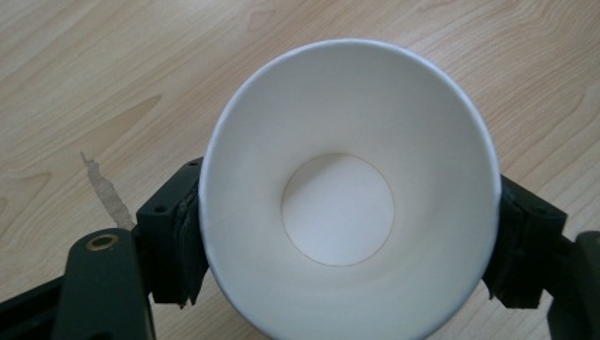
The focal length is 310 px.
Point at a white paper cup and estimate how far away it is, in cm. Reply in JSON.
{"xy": [351, 174], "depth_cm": 13.6}
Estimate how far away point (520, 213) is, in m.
0.070
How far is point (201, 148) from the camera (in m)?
0.165
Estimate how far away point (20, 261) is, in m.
0.153
